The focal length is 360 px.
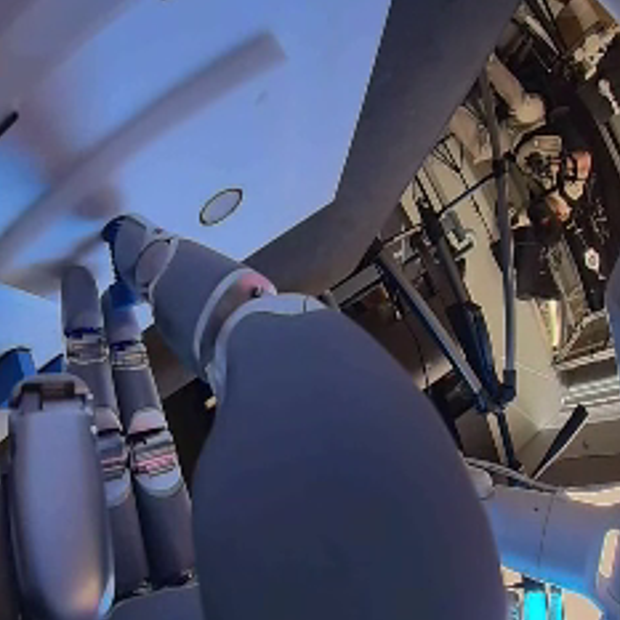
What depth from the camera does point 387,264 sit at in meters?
0.653

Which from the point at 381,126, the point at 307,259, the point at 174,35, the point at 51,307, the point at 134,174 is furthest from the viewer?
the point at 307,259

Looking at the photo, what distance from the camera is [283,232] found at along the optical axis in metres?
0.259

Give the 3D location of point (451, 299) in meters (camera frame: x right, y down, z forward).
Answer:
(0.307, -0.024, 0.768)

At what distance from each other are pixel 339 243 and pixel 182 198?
0.290 meters

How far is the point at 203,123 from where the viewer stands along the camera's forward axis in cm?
10.6

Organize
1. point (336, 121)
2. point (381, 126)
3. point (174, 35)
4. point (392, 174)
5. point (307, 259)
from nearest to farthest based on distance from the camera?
1. point (174, 35)
2. point (336, 121)
3. point (381, 126)
4. point (392, 174)
5. point (307, 259)

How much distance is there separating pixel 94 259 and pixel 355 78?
126mm

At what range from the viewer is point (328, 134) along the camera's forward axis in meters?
0.179

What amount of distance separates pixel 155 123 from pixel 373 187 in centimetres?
24.3

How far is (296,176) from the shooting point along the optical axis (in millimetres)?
196

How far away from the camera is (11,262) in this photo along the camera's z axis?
0.089 m

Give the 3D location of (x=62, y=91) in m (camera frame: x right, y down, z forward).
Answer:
(-0.056, -0.045, 0.067)

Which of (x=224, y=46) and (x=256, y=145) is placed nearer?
(x=224, y=46)

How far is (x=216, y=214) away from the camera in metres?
0.161

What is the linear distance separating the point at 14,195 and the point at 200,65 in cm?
6.2

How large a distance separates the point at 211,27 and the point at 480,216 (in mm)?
3257

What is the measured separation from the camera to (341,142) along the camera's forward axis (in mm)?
196

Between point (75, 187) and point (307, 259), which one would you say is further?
point (307, 259)

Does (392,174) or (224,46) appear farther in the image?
(392,174)

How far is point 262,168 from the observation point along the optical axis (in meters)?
0.161

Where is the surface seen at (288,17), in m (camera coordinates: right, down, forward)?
(-0.002, -0.072, 0.099)

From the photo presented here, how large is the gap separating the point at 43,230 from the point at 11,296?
3.8cm
